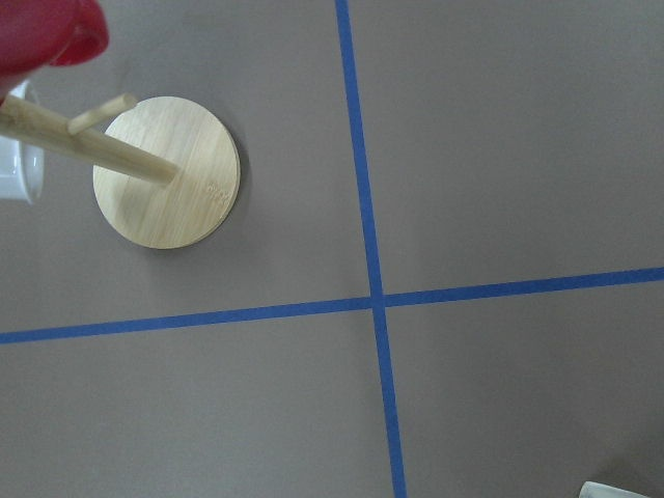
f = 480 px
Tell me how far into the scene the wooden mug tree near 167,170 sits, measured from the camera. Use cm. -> 37.2 cm.
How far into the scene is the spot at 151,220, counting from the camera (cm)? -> 39.3 cm.
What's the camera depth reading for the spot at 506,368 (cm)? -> 36.6 cm.
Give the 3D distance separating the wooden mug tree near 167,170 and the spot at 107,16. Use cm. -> 15.6 cm.
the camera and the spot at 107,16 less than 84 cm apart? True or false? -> True.
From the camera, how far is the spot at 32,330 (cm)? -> 41.8 cm.
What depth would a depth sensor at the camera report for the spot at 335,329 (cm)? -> 38.3 cm.
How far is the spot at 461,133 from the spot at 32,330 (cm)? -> 39.6 cm.
